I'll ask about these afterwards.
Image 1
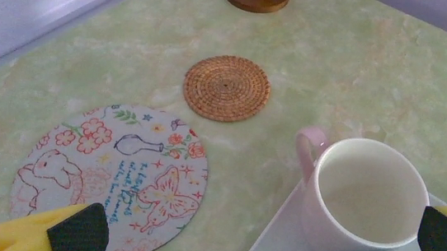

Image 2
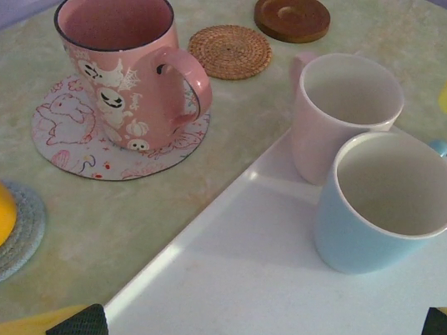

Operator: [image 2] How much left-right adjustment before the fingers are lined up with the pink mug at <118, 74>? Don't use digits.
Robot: Eleven centimetres to the left
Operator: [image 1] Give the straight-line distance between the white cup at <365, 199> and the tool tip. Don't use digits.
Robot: Twenty-two centimetres
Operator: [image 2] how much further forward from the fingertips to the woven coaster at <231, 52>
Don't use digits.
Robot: Thirty-nine centimetres
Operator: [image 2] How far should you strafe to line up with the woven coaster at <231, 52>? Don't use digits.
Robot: Four centimetres to the left
